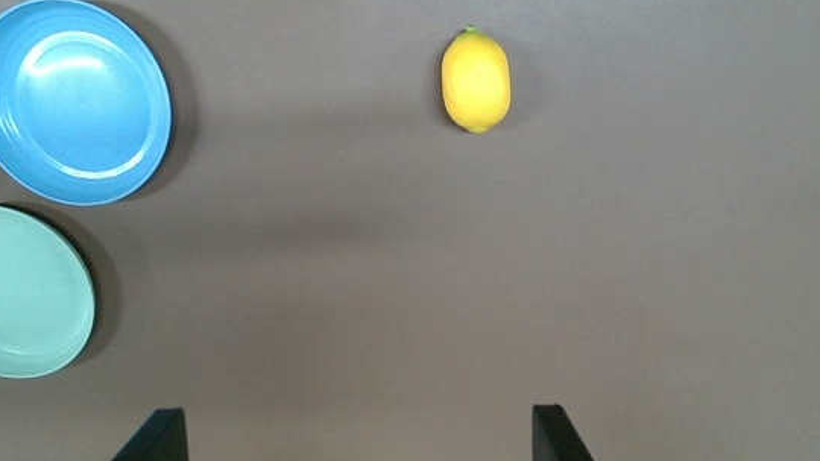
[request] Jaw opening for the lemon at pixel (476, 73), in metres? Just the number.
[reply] 0.056
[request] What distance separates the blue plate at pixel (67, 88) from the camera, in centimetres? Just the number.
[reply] 56.8
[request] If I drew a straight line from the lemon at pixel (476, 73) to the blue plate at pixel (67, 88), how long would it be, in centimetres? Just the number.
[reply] 39.5
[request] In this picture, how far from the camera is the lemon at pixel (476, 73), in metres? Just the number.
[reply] 0.487
